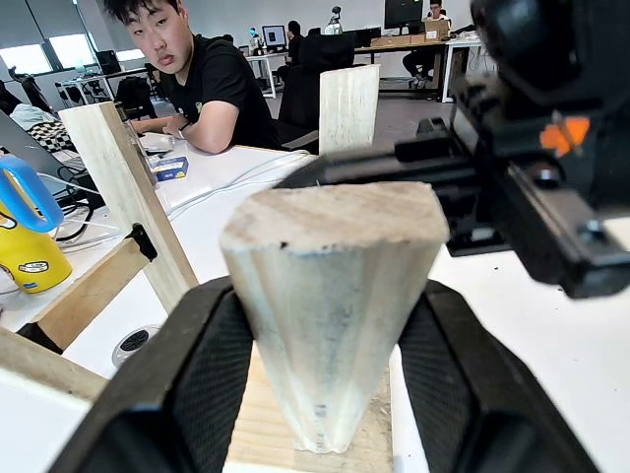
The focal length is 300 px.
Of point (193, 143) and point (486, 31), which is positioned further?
point (193, 143)

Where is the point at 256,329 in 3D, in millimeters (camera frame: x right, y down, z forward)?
(-18, 20, 83)

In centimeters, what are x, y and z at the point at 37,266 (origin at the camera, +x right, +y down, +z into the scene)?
(-39.9, 1.1, 41.8)

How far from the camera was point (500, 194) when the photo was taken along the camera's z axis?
0.10 m

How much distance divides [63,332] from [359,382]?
185 mm

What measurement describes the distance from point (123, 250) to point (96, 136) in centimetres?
8.2

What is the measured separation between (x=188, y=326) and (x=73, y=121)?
0.753 feet

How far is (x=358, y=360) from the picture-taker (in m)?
0.09

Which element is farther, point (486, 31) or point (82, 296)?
point (82, 296)

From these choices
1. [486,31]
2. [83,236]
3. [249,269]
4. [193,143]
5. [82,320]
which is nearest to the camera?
[249,269]

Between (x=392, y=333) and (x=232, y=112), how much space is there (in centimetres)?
94.8

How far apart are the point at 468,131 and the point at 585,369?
26.5cm

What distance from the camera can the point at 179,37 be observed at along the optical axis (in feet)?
2.69

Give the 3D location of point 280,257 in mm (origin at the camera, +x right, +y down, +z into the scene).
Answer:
(-8, 0, 59)

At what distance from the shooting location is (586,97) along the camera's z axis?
0.273 feet

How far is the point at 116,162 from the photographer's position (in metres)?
0.22

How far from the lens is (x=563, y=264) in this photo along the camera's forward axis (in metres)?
0.08

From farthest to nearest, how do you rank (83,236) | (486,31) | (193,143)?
(193,143) → (83,236) → (486,31)

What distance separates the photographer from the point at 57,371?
0.15 m

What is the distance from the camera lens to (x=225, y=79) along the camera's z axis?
861mm

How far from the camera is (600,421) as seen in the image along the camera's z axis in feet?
0.71

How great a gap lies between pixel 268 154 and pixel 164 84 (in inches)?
17.88
